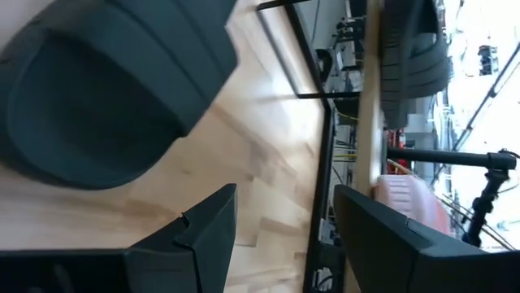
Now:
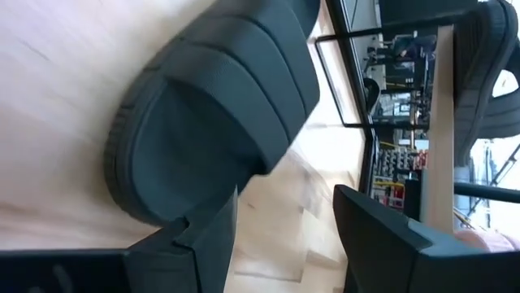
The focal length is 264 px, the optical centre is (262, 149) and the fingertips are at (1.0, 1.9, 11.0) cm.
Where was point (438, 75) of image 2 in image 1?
[366, 36]
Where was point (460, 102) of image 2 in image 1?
[384, 61]
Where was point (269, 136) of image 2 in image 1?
[182, 99]
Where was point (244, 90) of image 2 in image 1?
[140, 47]
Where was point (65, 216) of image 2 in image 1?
out of view
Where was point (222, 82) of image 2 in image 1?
[113, 37]
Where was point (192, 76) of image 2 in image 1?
[77, 29]
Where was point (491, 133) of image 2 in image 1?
[417, 91]
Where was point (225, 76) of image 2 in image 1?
[116, 31]
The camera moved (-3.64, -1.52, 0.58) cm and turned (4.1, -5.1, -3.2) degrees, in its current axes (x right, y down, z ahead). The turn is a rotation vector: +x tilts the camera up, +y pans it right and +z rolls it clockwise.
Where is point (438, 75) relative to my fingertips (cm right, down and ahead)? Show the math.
In image 1: (366, 36)
Lens distortion: small
Without the rotation = (366, 36) rotated by (-4.1, 5.1, 3.2) degrees = (397, 60)
Disparity in x = 397 - 438 = -41 px
Pixels from centre = 397 - 262 = 135 px
Depth = (focal length * move right - pixels from centre * move ahead) / disparity = (264 * (-3.64) - 135 * 0.58) / (-41) = (-960.96 - 78.3) / (-41) = -1039.26 / (-41) = 25.3 cm
Right of the camera: about 17.1 cm
Down from the camera: about -7.2 cm
Offset = (right, down, depth) - fingertips = (17.1, -7.2, 25.3) - (1.0, 1.9, 11.0) = (16.1, -9.1, 14.3) cm
Between the fingers? no
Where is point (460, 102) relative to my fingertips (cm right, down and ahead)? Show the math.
In image 1: (384, 61)
Lens distortion: small
Without the rotation = (384, 61) rotated by (-4.1, 5.1, 3.2) degrees = (415, 86)
Disparity in x = 415 - 460 = -45 px
Pixels from centre = 415 - 262 = 153 px
Depth = (focal length * move right - pixels from centre * move ahead) / disparity = (264 * (-3.64) - 153 * 0.58) / (-45) = (-960.96 - 88.74) / (-45) = -1049.7 / (-45) = 23.3 cm
Right of the camera: about 17.7 cm
Down from the camera: about -4.1 cm
Offset = (right, down, depth) - fingertips = (17.7, -4.1, 23.3) - (1.0, 1.9, 11.0) = (16.7, -6.0, 12.3) cm
Between the fingers? no
